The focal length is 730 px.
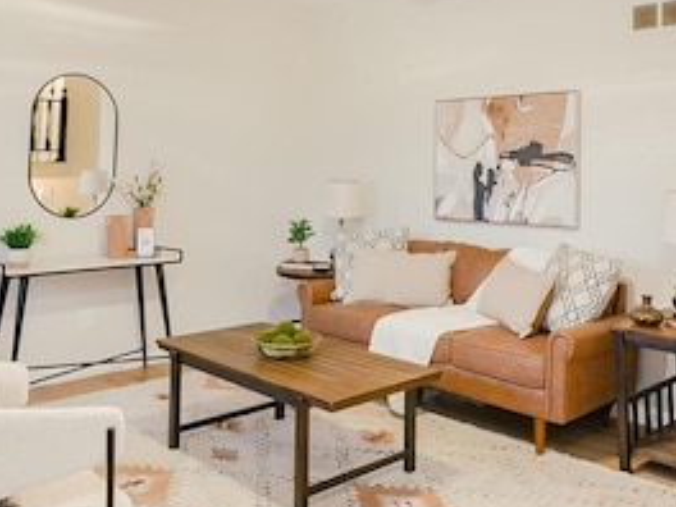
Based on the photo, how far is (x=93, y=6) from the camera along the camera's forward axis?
4.87 metres

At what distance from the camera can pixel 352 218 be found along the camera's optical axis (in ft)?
18.7

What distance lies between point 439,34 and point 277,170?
1.71 meters

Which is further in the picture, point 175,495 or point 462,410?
point 462,410

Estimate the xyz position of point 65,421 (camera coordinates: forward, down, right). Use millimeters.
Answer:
(1859, 403, -655)

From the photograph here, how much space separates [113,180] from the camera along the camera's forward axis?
5067mm

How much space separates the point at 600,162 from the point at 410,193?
1544 mm

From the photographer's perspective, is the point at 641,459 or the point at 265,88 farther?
the point at 265,88

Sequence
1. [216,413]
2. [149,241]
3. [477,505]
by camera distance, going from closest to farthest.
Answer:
[477,505]
[216,413]
[149,241]

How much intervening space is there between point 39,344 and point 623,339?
3.56 m

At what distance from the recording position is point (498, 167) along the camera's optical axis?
4.71 m

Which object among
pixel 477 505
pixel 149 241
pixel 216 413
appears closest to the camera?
pixel 477 505

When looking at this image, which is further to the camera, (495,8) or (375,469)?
(495,8)

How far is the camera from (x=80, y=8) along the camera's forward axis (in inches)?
190

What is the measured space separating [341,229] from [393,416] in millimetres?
2053

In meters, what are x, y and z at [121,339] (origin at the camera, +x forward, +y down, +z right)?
(5.21, 0.58, -1.47)

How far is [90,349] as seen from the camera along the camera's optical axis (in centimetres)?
507

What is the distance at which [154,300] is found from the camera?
536 cm

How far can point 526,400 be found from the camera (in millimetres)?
3545

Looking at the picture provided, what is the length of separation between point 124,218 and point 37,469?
339cm

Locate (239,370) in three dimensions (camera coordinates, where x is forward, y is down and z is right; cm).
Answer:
(326, 50, -42)

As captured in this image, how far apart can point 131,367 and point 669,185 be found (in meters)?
3.65

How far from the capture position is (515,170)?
4.60 meters
